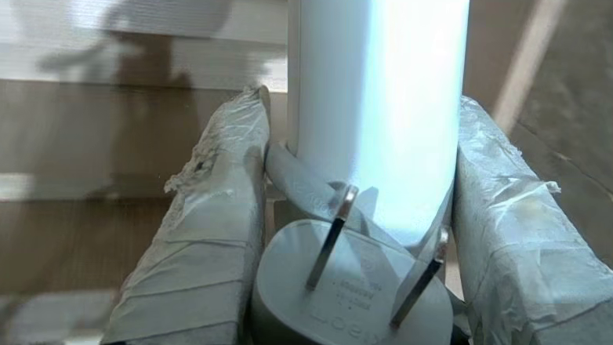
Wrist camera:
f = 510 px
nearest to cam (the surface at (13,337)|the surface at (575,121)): The surface at (13,337).
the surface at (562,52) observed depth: 433 millimetres.
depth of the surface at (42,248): 269 millimetres.
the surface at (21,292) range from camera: 246 millimetres.
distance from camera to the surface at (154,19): 376 millimetres.
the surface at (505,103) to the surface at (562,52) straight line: 125 millimetres.
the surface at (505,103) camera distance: 358 millimetres.
